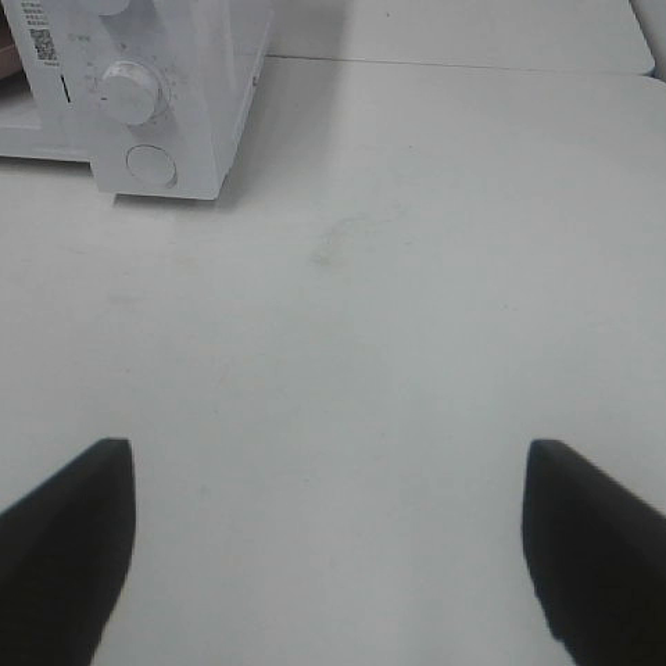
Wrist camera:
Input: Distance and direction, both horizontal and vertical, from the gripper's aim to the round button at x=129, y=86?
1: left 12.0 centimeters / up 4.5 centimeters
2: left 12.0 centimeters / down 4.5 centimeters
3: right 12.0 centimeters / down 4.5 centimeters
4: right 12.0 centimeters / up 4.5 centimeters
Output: 1
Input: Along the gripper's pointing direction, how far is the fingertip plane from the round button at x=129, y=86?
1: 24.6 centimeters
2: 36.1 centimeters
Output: 2
